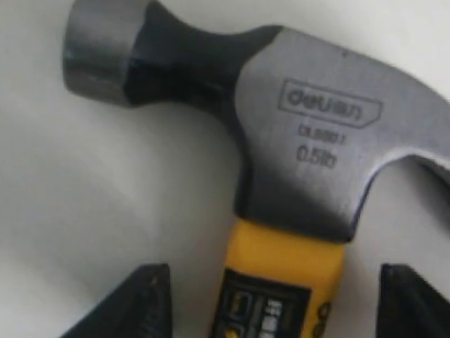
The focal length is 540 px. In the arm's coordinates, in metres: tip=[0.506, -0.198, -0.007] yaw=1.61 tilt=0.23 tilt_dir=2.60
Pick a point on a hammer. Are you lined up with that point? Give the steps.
Hammer: pixel (296, 156)
Where the gripper would land: (279, 303)
Offset right in the picture ≈ 0.002 m
Offset up in the picture ≈ 0.035 m
Picture right, in the arm's axes = (cos(yaw), sin(yaw)) = (cos(1.61), sin(1.61)) = (-0.039, 0.999)
Picture up, in the arm's axes = (-sin(yaw), cos(yaw)) = (-0.999, -0.039)
Move = offset right × picture right + offset up × picture up = 0.002 × (-0.039, 0.999) + 0.035 × (-0.999, -0.039) = (-0.035, 0.001) m
Goal = tip + move = (0.506, -0.198) + (-0.035, 0.001) = (0.471, -0.197) m
Distance to move = √((-0.035)² + 0.001²) = 0.035 m
Lined up (within 0.02 m)? 0.035 ≥ 0.02, so no
